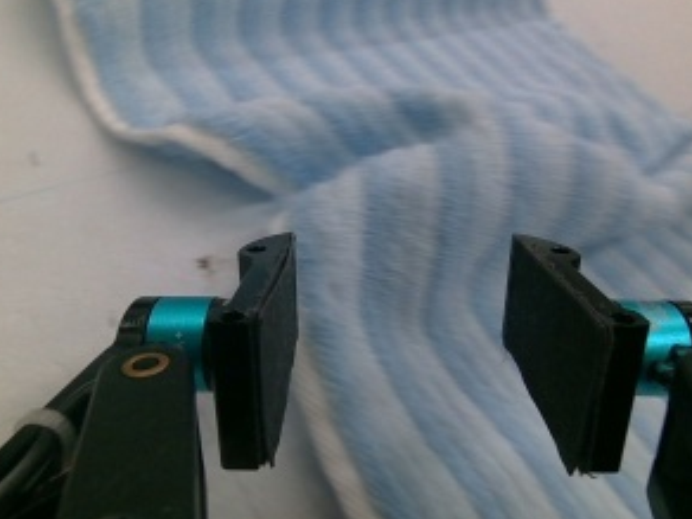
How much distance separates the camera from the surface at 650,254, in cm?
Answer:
about 19 cm
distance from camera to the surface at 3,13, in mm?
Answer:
about 178 mm
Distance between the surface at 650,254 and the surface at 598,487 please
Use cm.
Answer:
about 10 cm
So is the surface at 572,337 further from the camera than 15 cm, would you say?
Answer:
nope
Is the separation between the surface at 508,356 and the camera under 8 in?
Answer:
yep
